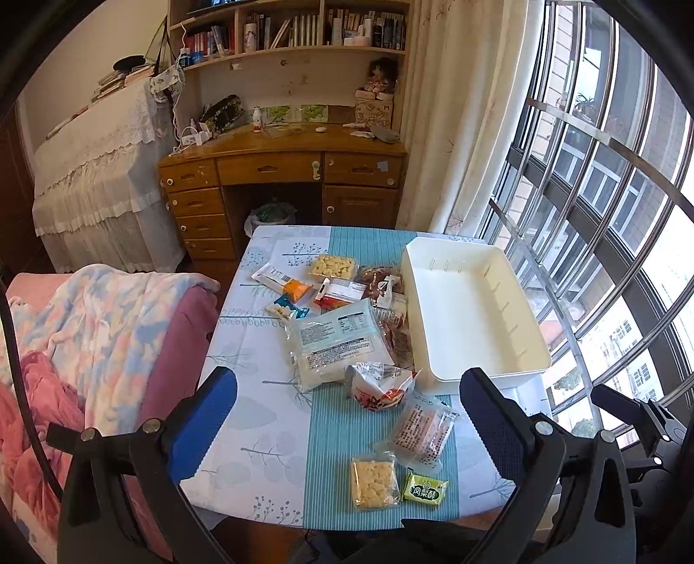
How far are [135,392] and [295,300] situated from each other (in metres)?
0.47

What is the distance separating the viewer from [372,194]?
45.28 inches

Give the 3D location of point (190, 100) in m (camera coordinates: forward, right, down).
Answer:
(1.041, -0.894, -1.117)

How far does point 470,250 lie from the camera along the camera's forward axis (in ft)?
1.85

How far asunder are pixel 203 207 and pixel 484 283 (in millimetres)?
1291

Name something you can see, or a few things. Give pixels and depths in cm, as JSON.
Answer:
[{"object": "yellow cracker pack", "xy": [374, 482], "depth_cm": 29.8}, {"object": "big pale-blue bag", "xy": [336, 341], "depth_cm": 42.7}, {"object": "wooden desk", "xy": [282, 174], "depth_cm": 107.5}, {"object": "empty white bin", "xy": [473, 313], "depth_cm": 53.2}, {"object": "blue patterned cloth", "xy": [269, 434], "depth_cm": 36.0}, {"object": "green packet", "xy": [425, 489], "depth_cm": 29.6}]

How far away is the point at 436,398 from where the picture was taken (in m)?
0.39

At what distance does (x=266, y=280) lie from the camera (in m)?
0.55

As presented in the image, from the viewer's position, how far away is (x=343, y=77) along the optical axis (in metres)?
1.12

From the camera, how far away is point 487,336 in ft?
1.61

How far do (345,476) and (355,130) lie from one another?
137.2 cm

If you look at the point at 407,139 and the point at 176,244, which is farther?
the point at 176,244

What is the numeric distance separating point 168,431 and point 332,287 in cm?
44.9

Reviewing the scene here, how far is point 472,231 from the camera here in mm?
693

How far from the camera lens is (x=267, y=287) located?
1.823ft

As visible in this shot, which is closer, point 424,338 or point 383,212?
point 424,338

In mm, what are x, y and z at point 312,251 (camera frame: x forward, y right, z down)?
(637, -80, -103)

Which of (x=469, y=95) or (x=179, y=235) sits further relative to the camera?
(x=179, y=235)
